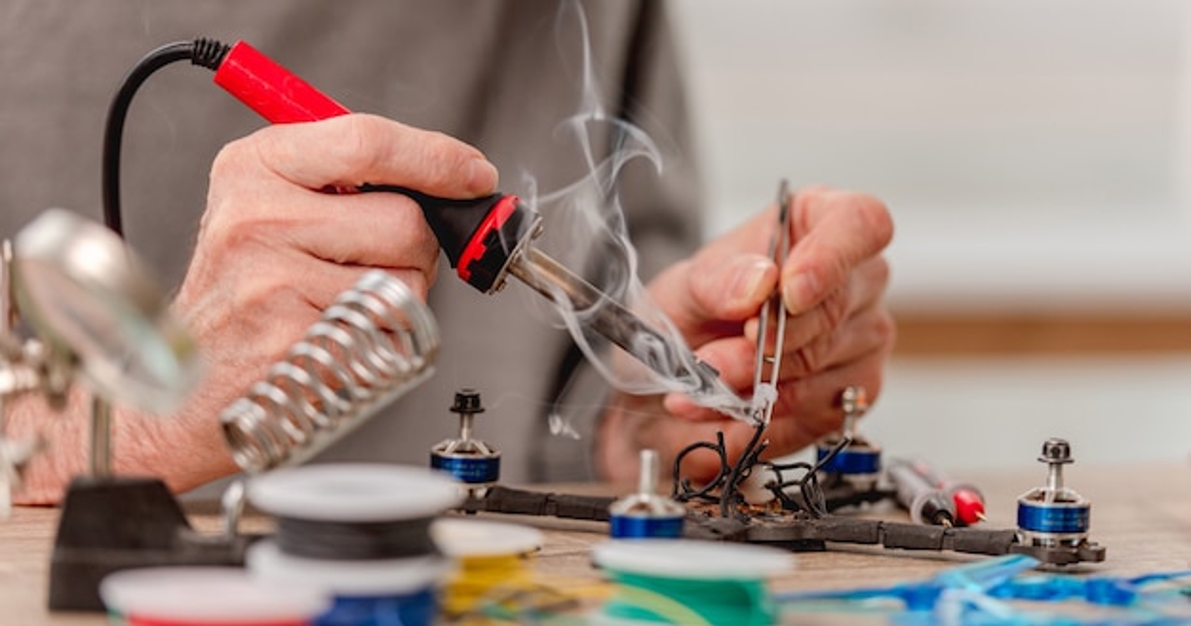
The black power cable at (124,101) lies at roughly 953 millimeters from the camera.
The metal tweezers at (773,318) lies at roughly 1012 millimeters from the camera.
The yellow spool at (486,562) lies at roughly 702 millimeters from the camera.
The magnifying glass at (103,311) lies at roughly 622 millimeters from the camera.
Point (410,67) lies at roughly 1196 millimeters from the camera.
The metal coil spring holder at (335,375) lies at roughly 764 millimeters from the camera.
